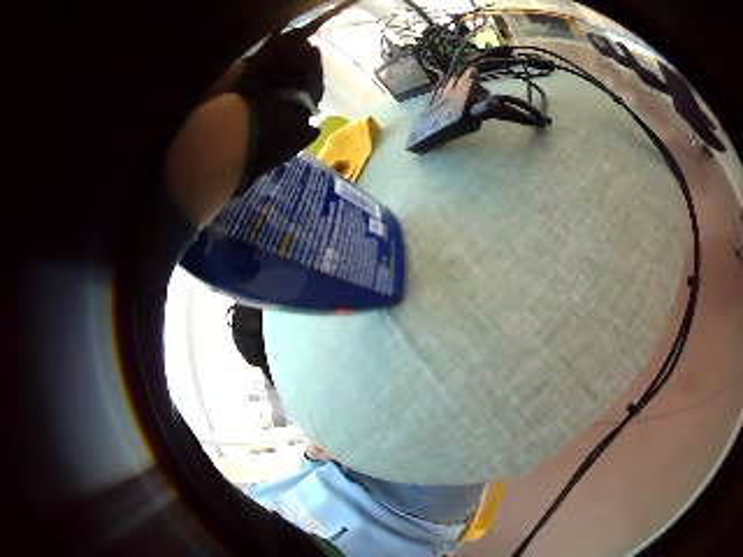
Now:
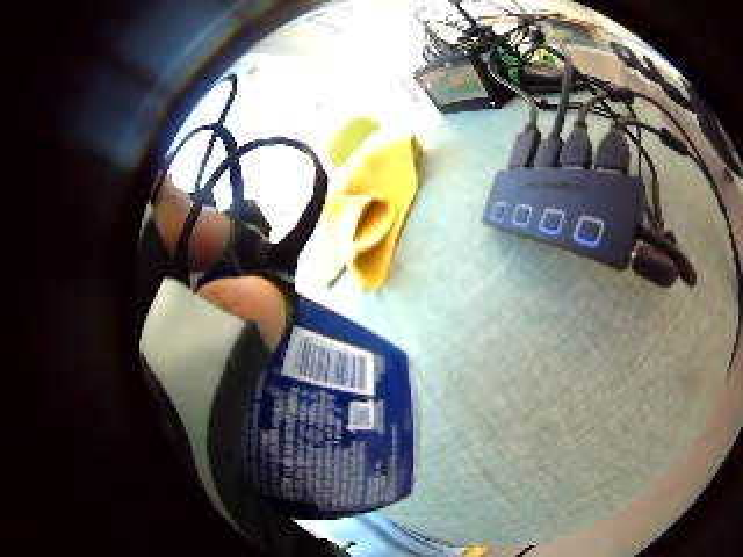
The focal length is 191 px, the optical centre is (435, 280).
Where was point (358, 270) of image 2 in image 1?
hidden
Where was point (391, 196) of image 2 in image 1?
[352, 157]
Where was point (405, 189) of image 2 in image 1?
[362, 150]
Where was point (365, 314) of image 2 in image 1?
hidden
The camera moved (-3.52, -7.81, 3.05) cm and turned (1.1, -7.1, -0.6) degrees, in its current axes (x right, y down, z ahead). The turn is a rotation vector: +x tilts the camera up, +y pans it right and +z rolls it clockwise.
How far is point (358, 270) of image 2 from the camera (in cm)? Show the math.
Same point in image 1: hidden, so can't triangulate
Depth by eye ~ 20.6 cm
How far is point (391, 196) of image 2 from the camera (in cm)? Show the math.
Same point in image 1: (352, 157)
Lens distortion: too large to triangulate
Depth by eye ~ 23.0 cm
